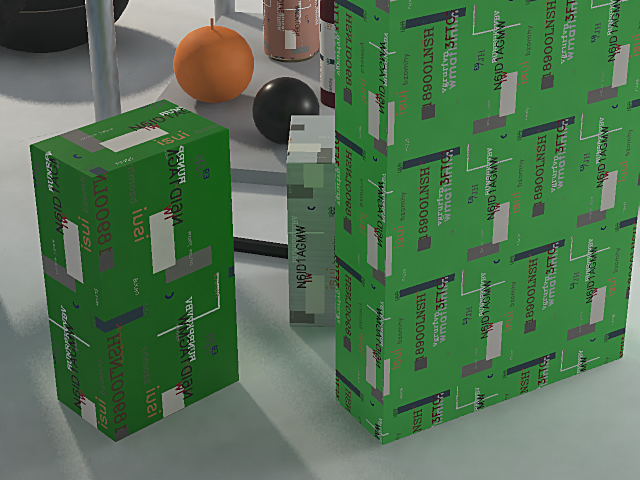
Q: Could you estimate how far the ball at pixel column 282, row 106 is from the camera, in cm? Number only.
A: 121.6
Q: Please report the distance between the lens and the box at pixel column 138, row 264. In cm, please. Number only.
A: 86.4
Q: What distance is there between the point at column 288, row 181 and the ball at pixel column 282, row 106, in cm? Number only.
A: 26.0
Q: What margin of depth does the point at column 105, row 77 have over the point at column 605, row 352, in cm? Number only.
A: 21.6
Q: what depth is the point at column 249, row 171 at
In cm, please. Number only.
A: 121.1
